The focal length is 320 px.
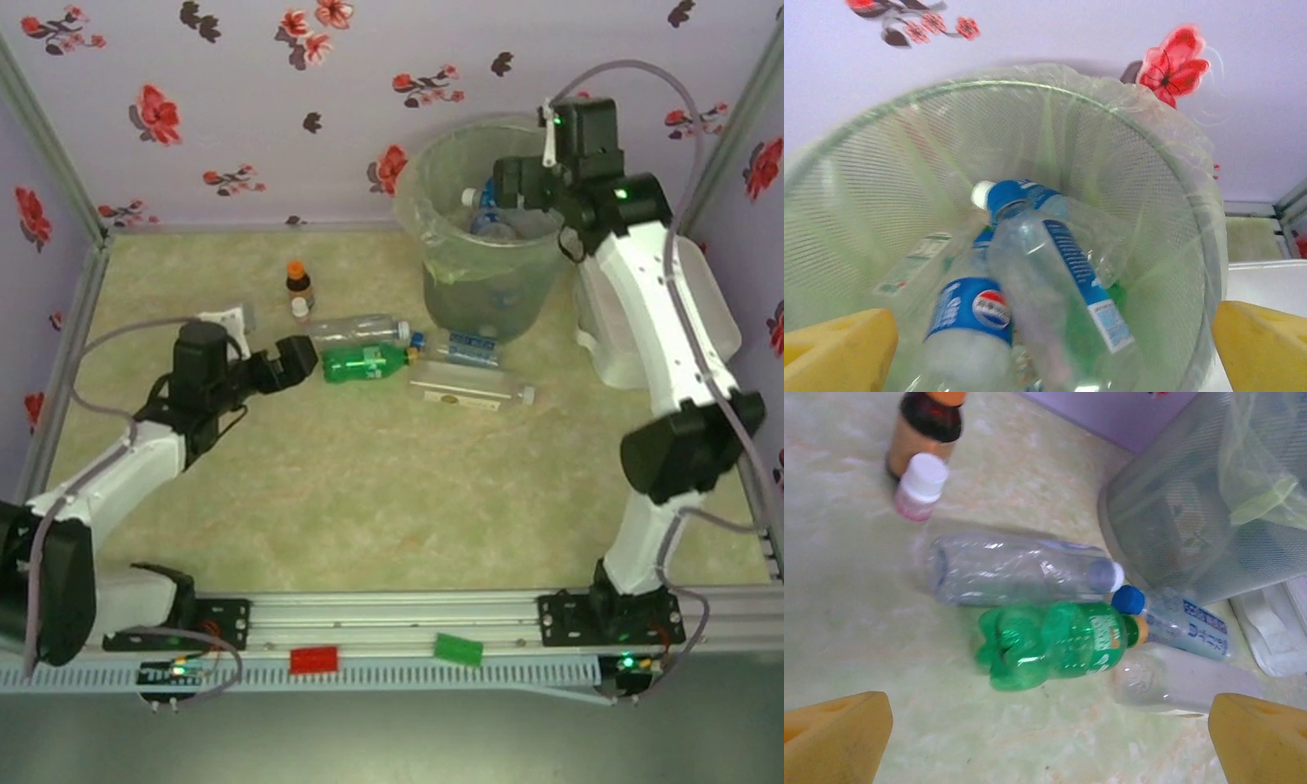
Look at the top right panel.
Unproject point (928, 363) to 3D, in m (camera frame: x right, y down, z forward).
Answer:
(-0.067, 0.094, 0.177)

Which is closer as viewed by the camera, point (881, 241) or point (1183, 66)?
point (881, 241)

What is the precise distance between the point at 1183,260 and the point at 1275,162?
368 millimetres

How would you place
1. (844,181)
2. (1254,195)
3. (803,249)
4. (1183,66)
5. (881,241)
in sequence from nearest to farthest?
(803,249), (844,181), (881,241), (1183,66), (1254,195)

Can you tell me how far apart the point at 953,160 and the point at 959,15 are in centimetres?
13.8

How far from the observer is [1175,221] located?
20.2cm

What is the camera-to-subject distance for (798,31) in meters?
0.32

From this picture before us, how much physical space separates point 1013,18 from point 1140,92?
0.510ft

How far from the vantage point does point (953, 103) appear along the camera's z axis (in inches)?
9.81

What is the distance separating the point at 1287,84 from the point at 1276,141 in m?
0.10

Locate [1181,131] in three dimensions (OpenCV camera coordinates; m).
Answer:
(0.087, -0.042, 0.205)

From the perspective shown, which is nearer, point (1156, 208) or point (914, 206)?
point (1156, 208)

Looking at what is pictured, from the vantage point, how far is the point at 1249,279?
0.35 m

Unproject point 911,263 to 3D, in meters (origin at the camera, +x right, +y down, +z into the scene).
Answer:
(-0.116, 0.057, 0.271)

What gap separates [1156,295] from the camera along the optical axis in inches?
8.20

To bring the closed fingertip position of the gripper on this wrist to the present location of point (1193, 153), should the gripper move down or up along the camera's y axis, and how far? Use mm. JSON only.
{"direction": "up", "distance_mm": 63}

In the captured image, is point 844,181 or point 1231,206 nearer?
point 844,181

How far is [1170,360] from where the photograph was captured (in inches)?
6.23

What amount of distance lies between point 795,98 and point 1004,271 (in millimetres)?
379

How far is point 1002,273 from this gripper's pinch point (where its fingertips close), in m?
0.12

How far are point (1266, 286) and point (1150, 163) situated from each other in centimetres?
24.7

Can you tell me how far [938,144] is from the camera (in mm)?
270

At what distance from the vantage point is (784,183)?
192mm

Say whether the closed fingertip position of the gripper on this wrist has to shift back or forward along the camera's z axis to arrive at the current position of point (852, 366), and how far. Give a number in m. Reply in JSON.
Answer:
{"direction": "back", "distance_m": 0.017}

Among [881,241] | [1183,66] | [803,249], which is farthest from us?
[1183,66]

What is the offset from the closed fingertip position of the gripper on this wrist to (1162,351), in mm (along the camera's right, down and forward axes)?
(60, 46, 76)

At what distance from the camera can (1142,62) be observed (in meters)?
0.33
